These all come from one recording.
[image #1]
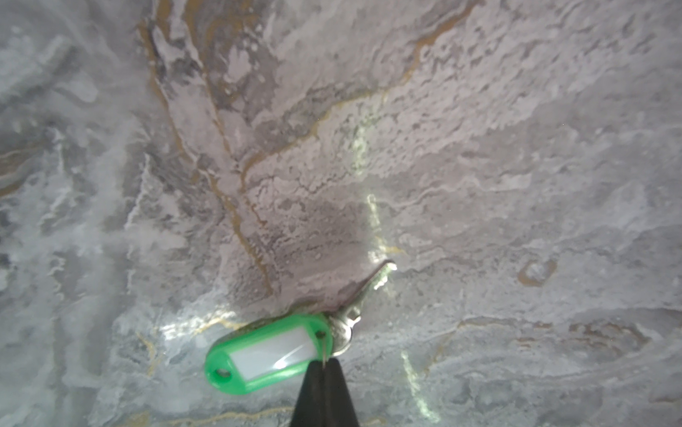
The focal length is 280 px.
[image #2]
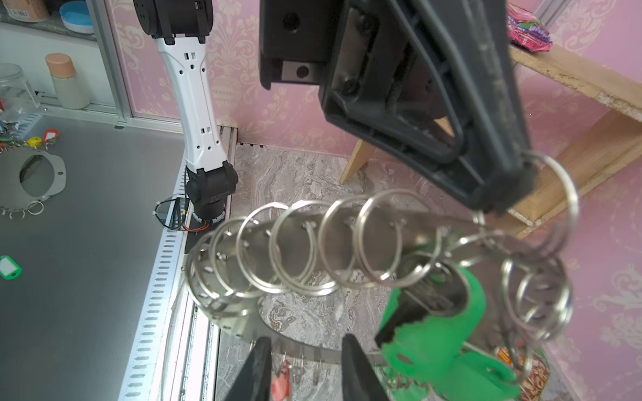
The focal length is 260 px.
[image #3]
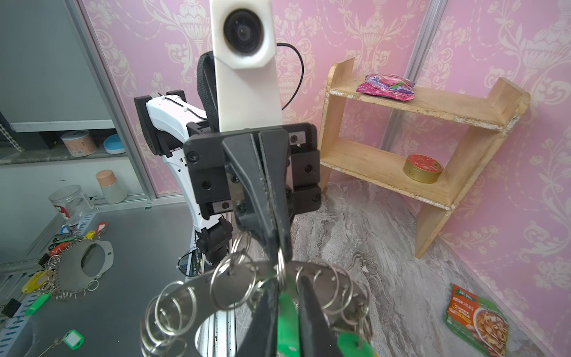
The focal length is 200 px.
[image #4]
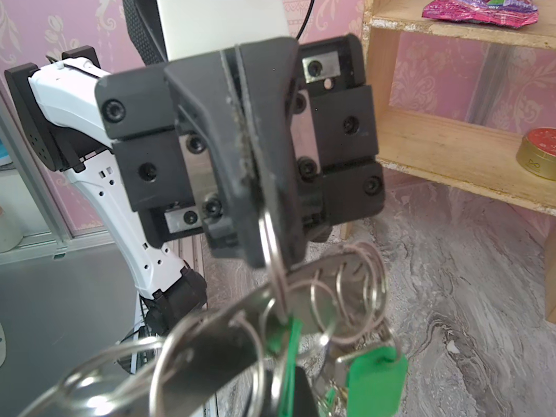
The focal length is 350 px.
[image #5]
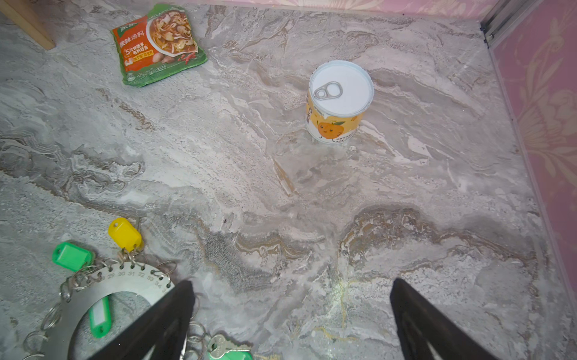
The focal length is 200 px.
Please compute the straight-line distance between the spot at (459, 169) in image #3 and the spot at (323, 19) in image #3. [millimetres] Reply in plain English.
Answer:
The segment joining the spot at (459, 169) in image #3 and the spot at (323, 19) in image #3 has a length of 569 millimeters.
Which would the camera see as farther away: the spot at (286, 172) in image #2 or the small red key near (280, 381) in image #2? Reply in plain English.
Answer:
As for the spot at (286, 172) in image #2 and the small red key near (280, 381) in image #2, the farther away is the spot at (286, 172) in image #2.
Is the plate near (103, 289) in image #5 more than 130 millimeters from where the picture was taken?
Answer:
Yep.
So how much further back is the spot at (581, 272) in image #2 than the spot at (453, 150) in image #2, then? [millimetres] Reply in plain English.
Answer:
The distance from the camera to the spot at (581, 272) in image #2 exceeds that to the spot at (453, 150) in image #2 by 536 millimeters.
